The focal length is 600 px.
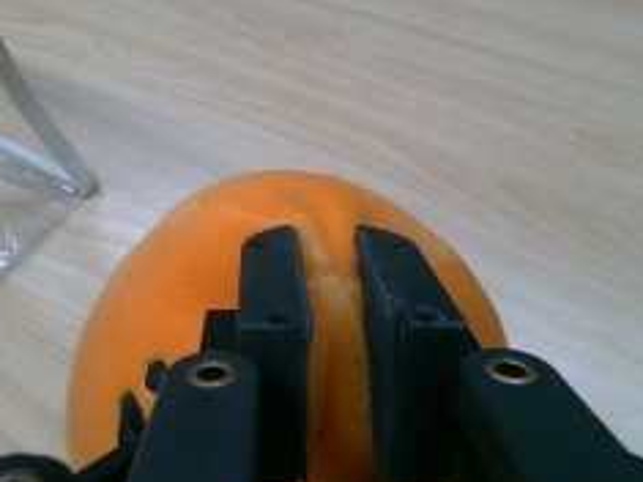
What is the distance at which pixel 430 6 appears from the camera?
390 mm

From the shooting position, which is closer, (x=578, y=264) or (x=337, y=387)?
(x=337, y=387)

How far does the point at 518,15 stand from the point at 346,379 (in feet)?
1.163

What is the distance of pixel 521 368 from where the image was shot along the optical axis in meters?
0.074

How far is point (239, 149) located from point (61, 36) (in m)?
0.164

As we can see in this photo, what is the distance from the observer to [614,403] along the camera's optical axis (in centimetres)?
24.0

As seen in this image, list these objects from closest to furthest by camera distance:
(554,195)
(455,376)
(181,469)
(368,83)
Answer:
(181,469) < (455,376) < (554,195) < (368,83)

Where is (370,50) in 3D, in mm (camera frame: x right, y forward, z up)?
(29, 365, 116)

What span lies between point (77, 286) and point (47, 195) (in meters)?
0.062

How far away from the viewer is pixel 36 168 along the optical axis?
310mm

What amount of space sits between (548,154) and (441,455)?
0.264m

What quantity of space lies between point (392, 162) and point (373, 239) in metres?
0.209

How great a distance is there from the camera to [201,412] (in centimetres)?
6.3

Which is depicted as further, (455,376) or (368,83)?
(368,83)

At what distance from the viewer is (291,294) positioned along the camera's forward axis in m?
0.084

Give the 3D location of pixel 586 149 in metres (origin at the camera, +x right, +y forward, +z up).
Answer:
(0.136, 0.317, 0.047)

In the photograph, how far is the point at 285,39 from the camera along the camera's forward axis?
371 millimetres

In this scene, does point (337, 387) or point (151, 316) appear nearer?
point (337, 387)

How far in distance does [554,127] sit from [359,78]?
11.0 centimetres

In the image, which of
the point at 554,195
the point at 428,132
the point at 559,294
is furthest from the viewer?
the point at 428,132

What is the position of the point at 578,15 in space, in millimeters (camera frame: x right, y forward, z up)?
(160, 384, 142)

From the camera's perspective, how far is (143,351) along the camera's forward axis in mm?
114

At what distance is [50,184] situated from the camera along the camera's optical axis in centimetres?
30.3
